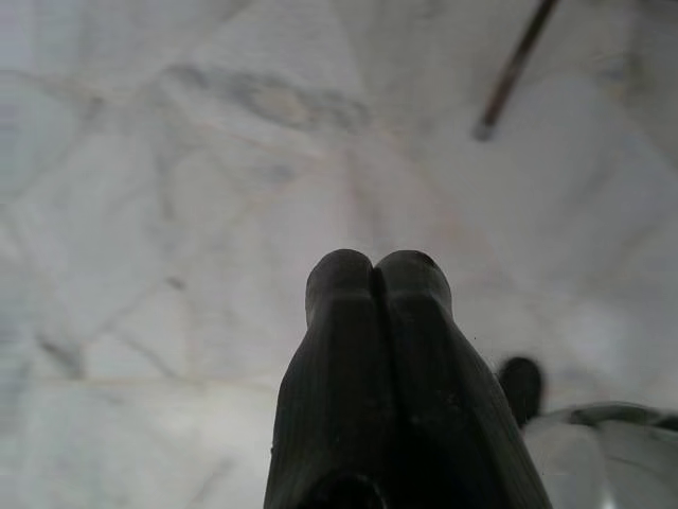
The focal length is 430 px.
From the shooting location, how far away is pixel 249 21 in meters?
0.786

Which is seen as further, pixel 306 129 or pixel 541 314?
pixel 306 129

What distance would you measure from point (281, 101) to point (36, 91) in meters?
0.490

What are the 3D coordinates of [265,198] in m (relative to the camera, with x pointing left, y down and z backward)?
(0.125, -0.086, -0.709)

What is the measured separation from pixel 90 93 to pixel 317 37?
436mm

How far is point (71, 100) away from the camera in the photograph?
82.0cm

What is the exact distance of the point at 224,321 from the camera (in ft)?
2.280

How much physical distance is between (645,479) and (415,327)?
0.721 feet

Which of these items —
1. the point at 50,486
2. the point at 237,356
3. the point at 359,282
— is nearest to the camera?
the point at 359,282

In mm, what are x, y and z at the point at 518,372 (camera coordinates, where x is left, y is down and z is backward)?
(-240, 165, -600)

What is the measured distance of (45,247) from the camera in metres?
0.801

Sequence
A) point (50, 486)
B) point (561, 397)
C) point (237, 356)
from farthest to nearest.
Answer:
point (50, 486) > point (237, 356) > point (561, 397)

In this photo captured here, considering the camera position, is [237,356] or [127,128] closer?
[237,356]

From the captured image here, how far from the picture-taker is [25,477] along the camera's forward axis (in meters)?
0.770

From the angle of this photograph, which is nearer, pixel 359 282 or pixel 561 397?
pixel 359 282

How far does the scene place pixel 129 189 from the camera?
784 mm

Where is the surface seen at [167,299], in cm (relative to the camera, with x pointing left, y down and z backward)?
(29.1, 7.9, -72.9)

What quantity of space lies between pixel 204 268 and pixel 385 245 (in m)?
0.297

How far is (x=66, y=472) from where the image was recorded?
2.476 feet

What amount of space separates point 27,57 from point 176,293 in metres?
0.562

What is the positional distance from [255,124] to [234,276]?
258 millimetres

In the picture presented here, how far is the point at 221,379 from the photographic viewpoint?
2.246 ft

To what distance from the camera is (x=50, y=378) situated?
0.767m
